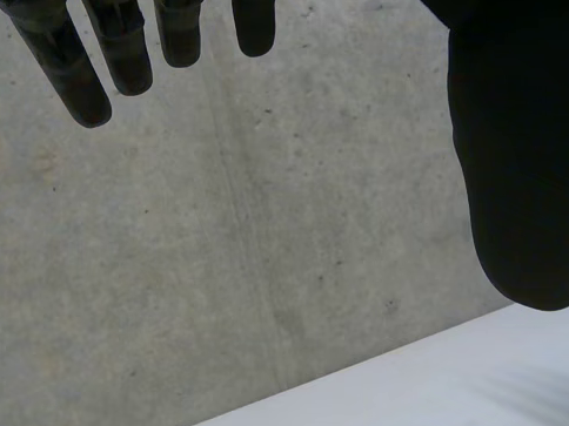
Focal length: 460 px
Prompt: Estimate the real-world distance between the point at 25,99 and the point at 289,13. Give it in metres. Leave out the unit.
Response: 0.407

Prompt: Depth of the point at 289,13 from the viewer in metres? Leave out the unit.
Response: 0.729

Prompt: Give me the range from the camera to the point at 290,311. Give it in metres. Leave out the unit.
Response: 0.714

Prompt: What's the z-distance of the point at 25,99 from the camera in metres? Leave out the unit.
Response: 0.598

Prompt: What is the depth value of the point at 419,143 in metres? Leave out the unit.
Response: 0.802

Prompt: Distance of the point at 486,316 from the lens in metres? Leave out the unit.
Response: 0.826

Prompt: Is the point at 206,362 at a shallower depth than the point at 561,411? Reply YES or NO.
Response: NO

